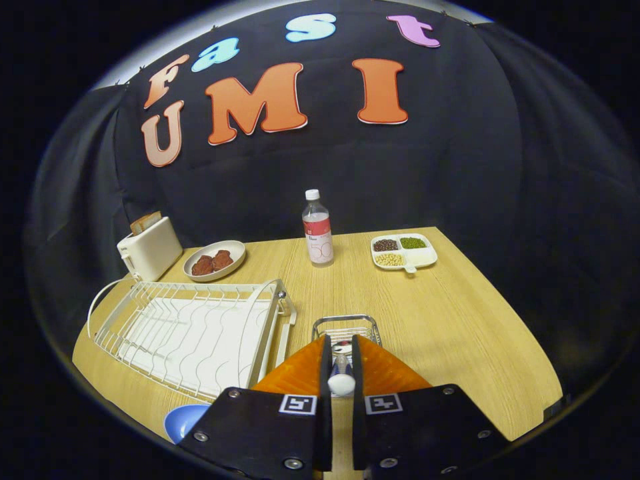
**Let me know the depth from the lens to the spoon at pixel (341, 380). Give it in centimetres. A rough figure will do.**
That's 8 cm.

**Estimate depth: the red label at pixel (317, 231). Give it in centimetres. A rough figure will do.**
Approximately 44 cm.

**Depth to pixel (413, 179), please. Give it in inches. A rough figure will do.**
Estimated at 23 in.

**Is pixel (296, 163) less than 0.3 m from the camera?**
no

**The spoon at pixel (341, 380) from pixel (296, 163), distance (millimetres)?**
roughly 617 mm

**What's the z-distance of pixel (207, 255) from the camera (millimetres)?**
It's 590 mm away.

